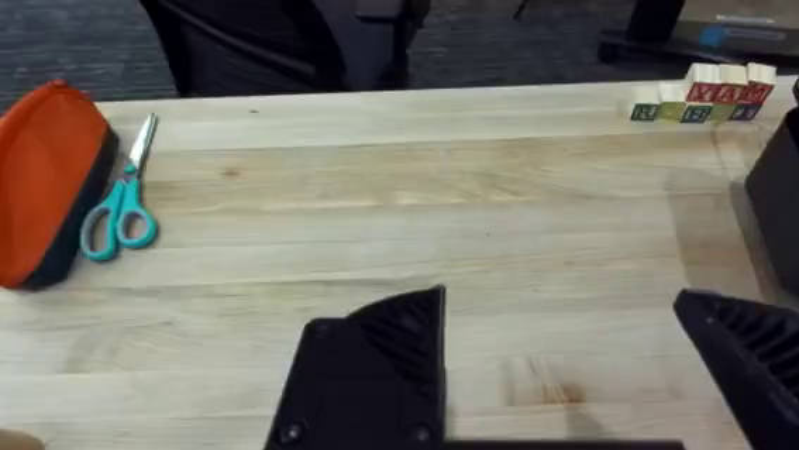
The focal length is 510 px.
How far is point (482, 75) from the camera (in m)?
1.881
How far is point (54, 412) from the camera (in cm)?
48.6
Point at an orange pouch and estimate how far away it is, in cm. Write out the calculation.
Position in the image: (58, 136)
Edges: (59, 81), (59, 281)
Size in pixels = 281 - 81 = 200 px
True size ~ 22.8 cm
Depth = focal length * true size / size in pixels = 510 * 22.8 / 200 = 58.1 cm
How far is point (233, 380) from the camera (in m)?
0.496
